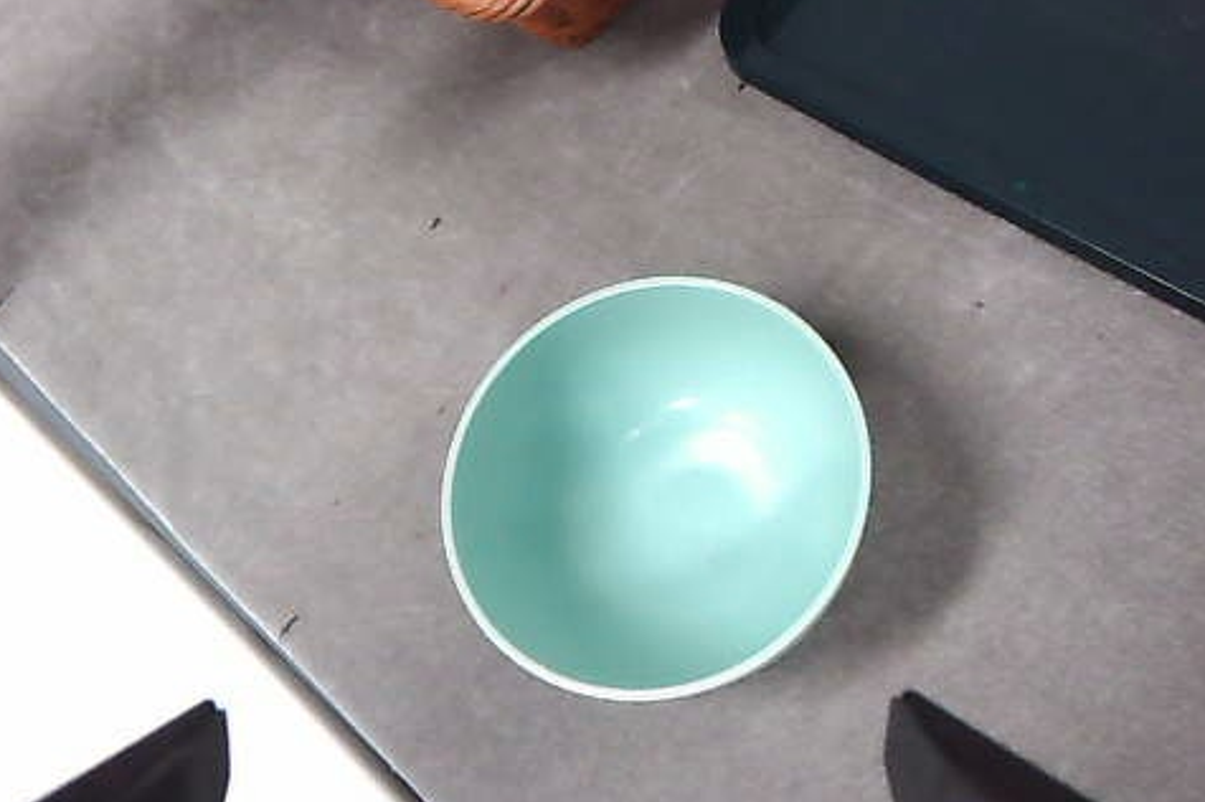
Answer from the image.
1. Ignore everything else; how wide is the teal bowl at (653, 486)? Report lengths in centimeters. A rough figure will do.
Close to 12 centimeters.
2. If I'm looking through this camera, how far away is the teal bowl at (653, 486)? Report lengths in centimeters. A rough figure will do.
The camera is 36 centimeters from the teal bowl at (653, 486).
